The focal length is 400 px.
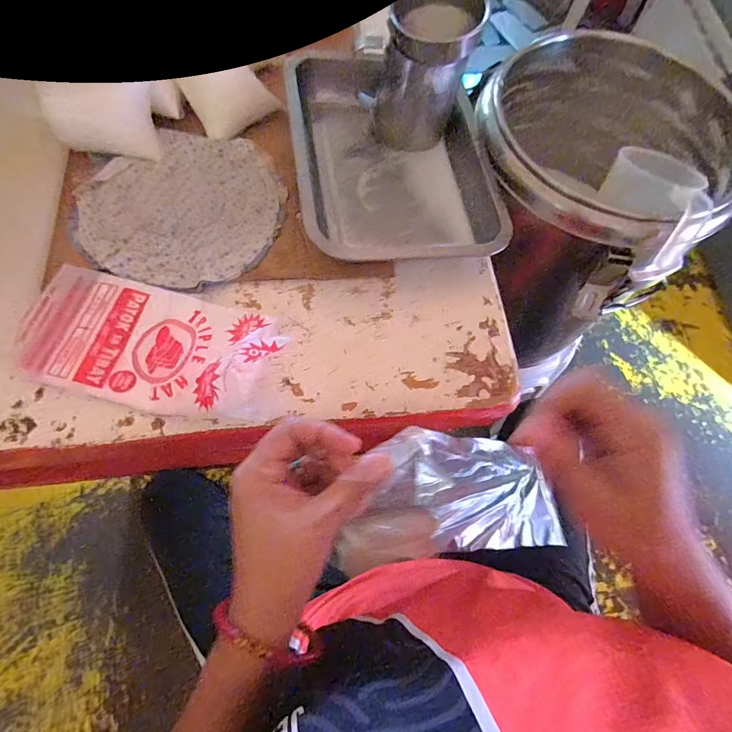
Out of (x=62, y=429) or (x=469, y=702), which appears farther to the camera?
(x=62, y=429)

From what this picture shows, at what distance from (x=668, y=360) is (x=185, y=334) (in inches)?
54.62

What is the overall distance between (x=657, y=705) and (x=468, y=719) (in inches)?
3.36

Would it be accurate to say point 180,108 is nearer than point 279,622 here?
No

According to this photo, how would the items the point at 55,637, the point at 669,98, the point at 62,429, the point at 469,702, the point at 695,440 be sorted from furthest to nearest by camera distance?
the point at 695,440 → the point at 55,637 → the point at 669,98 → the point at 62,429 → the point at 469,702

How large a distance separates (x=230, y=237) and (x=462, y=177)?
24.1 centimetres

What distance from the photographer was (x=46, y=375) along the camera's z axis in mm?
304

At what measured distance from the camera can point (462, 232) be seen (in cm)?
39.5

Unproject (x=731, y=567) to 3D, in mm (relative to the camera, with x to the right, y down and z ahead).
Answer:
(912, 503, 1005)

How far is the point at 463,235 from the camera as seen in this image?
1.285ft

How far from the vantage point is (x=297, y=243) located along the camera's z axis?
0.379 meters

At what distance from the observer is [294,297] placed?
0.364 meters

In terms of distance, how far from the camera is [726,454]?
3.581 ft

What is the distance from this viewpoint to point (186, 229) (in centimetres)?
36.4

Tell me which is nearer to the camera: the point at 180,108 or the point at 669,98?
the point at 180,108

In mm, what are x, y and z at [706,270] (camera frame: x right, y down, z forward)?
(1077, -301, 1271)

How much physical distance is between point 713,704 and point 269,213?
0.442 meters

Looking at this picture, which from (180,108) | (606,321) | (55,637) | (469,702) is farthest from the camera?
(606,321)

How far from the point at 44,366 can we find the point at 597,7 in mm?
2427

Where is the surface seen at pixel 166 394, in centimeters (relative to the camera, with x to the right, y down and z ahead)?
(-15.1, 2.1, 30.4)

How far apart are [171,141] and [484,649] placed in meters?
0.499

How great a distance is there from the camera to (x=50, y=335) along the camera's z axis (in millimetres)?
314

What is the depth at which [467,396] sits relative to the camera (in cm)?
33.8
